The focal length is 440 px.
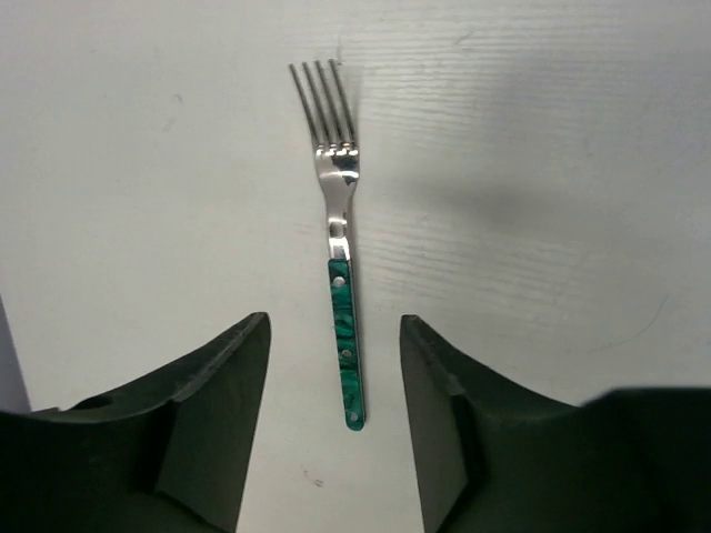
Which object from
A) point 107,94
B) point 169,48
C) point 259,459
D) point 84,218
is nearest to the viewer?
point 169,48

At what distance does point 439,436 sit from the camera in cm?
8.2

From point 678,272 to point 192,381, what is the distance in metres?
0.21

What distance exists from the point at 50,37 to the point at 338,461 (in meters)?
0.32

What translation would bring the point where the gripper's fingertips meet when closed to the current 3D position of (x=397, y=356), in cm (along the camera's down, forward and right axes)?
(3.2, 10.6, 3.3)

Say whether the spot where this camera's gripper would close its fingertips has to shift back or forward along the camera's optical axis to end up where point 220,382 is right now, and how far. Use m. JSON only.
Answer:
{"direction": "back", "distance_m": 0.058}

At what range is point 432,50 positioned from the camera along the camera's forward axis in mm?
197

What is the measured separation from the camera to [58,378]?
1.168ft

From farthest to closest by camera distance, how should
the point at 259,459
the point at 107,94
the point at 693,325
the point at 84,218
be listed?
1. the point at 259,459
2. the point at 84,218
3. the point at 107,94
4. the point at 693,325

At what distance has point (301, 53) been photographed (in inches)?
8.44

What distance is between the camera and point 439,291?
23.5cm

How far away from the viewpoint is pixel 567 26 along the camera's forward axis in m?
0.18

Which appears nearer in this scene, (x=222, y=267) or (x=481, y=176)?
(x=481, y=176)

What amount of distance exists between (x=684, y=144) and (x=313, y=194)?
0.562 feet

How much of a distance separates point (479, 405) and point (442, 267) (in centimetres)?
16.4

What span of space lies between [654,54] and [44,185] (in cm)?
35.2

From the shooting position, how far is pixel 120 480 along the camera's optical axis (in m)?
0.06

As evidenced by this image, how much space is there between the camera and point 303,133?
22.8cm

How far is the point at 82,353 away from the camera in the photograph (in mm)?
336

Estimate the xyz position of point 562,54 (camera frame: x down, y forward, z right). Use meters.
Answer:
(-0.094, 0.183, 0.091)

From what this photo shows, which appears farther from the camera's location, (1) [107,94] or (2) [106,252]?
(2) [106,252]

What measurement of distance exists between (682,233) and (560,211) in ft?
0.17

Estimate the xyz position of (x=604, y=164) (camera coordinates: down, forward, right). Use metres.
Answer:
(-0.049, 0.192, 0.114)

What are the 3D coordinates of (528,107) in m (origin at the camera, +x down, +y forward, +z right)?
(-0.075, 0.193, 0.080)

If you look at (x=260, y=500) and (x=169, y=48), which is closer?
(x=169, y=48)

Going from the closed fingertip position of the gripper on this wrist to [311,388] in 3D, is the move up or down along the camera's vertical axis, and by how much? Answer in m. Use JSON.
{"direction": "down", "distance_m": 0.057}

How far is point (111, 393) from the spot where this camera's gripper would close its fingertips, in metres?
0.08
